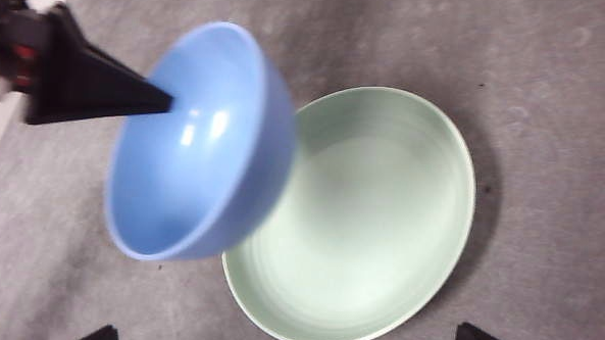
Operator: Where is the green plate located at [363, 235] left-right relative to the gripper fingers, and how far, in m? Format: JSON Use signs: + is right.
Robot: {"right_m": 0.055}
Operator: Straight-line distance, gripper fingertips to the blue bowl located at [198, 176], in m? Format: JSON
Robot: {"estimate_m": 0.228}
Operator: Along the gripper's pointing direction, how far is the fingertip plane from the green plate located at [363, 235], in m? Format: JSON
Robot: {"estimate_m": 0.204}
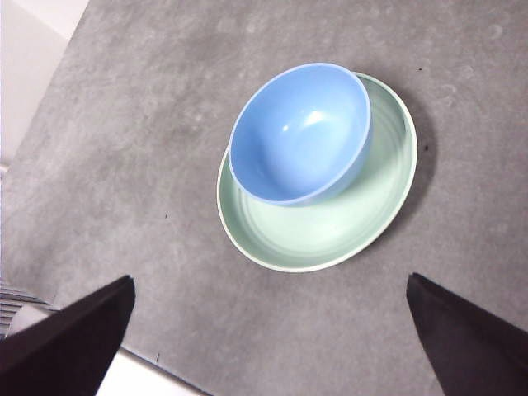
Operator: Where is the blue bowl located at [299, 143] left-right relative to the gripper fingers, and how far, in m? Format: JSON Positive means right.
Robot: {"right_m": 0.030}
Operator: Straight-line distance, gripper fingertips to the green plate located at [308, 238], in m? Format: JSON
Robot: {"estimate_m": 0.216}
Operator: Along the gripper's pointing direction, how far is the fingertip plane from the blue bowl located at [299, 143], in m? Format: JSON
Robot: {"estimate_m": 0.272}
